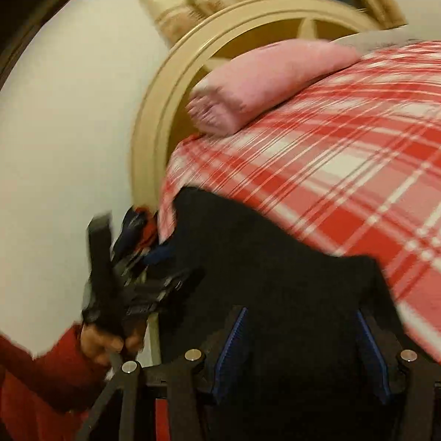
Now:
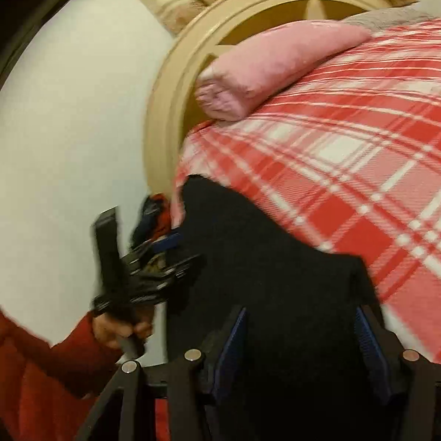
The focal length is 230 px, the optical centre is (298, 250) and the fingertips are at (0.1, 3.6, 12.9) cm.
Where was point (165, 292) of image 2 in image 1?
[162, 303]
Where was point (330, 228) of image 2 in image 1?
[340, 236]
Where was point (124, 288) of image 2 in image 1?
[118, 299]
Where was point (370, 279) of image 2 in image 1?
[385, 280]
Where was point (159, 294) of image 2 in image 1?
[156, 305]
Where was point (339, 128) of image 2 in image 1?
[338, 146]
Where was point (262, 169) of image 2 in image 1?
[262, 182]
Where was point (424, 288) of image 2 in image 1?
[435, 287]
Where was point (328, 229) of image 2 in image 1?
[339, 238]
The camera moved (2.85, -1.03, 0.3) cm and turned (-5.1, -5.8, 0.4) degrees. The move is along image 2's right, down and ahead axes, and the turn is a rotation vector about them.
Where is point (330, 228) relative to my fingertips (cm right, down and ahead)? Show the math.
In image 1: (340, 236)
Lens distortion: small
With the camera's turn undone = (340, 236) rotated by (5.1, 5.8, -0.4) degrees = (365, 214)
Disparity in x = 365 - 330 = 35 px
Pixels from centre = 365 - 298 = 67 px
Depth = (focal length × move right - pixels from centre × move ahead) / disparity = (230 × 2.85 - 67 × 0.3) / 35 = (655.5 - 20.1) / 35 = 635.4 / 35 = 18.2 cm
Right of the camera = (x - centre x) × depth / focal length = (330 - 298) × 18.2 / 230 = 2.5 cm
Down from the camera = (y - centre y) × depth / focal length = (228 - 250) × 18.2 / 230 = -1.7 cm
Offset = (right, down, depth) - fingertips = (2.5, -1.7, 18.2) - (0.1, 3.6, 12.9) = (2.4, -5.3, 5.3) cm
Would closing now pinch that exact spot? no
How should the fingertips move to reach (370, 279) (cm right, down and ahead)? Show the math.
In image 1: (385, 280)
Lens distortion: too large to triangulate
Depth by eye ≈ 13.7 cm
Right of the camera ≈ 4.5 cm
Down from the camera ≈ 1.8 cm
Offset = (right, down, depth) - fingertips = (4.5, 1.8, 13.7) - (0.1, 3.6, 12.9) = (4.4, -1.8, 0.8) cm
Would closing now pinch that exact spot? maybe
